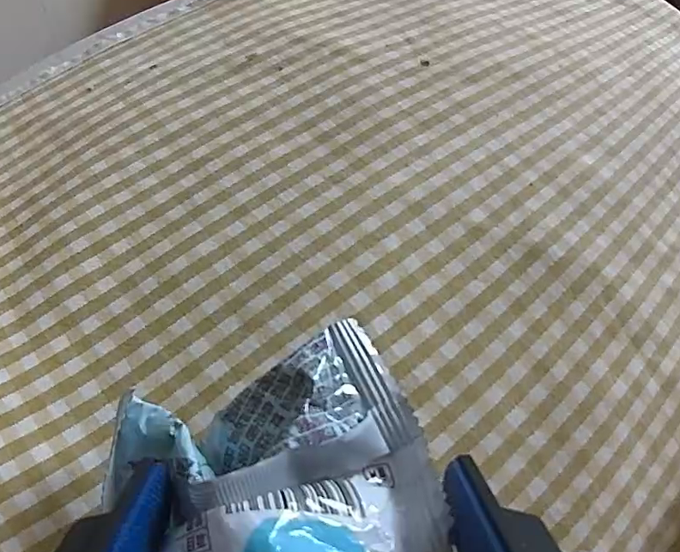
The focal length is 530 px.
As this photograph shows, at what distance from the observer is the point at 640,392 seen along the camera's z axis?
16.1 centimetres

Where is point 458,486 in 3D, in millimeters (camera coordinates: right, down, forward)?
(24, 42, 99)

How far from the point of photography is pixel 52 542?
0.117 meters

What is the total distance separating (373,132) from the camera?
212 mm

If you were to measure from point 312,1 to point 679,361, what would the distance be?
25.2cm

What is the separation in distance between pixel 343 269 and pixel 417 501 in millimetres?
90

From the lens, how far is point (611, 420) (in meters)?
0.155

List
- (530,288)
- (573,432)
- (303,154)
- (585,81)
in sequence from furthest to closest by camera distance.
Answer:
1. (585,81)
2. (303,154)
3. (530,288)
4. (573,432)

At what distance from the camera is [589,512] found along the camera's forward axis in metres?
0.139

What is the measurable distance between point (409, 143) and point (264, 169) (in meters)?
0.060

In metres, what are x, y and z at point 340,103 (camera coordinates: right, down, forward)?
(0.001, -0.075, 0.220)

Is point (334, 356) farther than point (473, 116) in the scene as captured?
No

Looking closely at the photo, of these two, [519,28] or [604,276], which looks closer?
[604,276]

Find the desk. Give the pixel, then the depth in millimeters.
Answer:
(442, 153), 209 millimeters

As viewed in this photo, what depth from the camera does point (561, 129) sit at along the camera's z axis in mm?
227

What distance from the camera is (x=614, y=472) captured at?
0.146m

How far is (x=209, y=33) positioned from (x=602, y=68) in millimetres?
217

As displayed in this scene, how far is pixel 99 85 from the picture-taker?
0.729 ft
